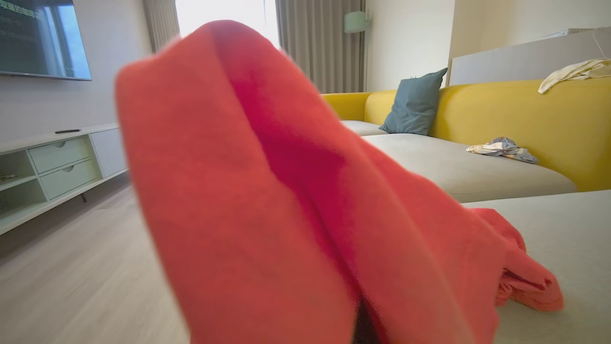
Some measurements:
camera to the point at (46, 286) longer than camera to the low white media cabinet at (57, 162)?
no
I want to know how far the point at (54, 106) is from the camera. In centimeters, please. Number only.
157.0
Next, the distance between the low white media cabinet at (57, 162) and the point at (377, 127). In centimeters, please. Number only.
207.9
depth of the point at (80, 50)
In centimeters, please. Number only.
171.1
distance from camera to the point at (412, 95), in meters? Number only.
1.596
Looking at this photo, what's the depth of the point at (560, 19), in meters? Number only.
1.229
